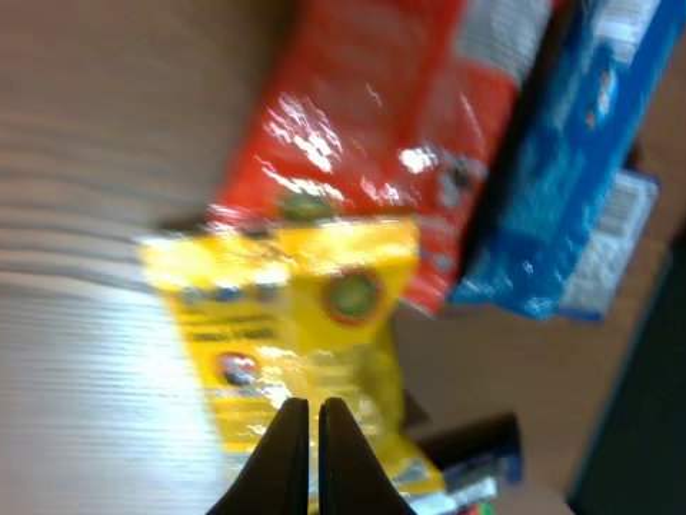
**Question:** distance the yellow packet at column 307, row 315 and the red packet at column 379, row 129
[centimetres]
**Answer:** Roughly 8.1 centimetres.

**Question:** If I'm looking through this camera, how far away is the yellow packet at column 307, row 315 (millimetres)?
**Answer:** It's 196 millimetres away.

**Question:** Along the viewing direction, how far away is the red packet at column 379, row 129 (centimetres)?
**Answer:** 17.7 centimetres from the camera.

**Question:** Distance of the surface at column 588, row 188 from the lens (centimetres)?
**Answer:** The camera is 19.9 centimetres from the surface at column 588, row 188.

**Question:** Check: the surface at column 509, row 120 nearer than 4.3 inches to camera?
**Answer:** no

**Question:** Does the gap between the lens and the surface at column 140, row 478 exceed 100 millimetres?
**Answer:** yes

